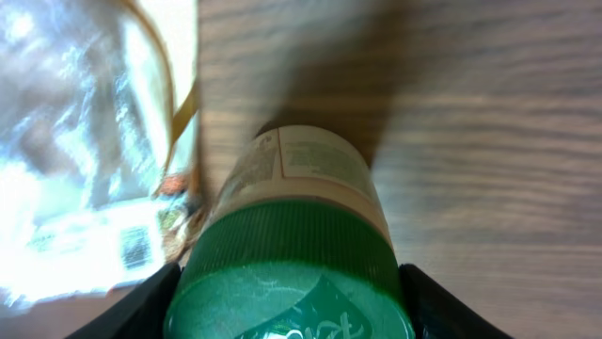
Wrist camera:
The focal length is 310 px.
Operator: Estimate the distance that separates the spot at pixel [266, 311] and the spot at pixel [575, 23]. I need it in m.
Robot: Best guess: 0.136 m.
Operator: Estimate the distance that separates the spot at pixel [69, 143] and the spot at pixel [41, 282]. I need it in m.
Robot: Best guess: 0.065 m.
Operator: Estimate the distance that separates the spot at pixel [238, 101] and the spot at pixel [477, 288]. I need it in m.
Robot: Best guess: 0.175 m.
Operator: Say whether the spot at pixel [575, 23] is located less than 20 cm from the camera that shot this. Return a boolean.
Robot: true
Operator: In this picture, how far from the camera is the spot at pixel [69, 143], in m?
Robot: About 0.116 m.
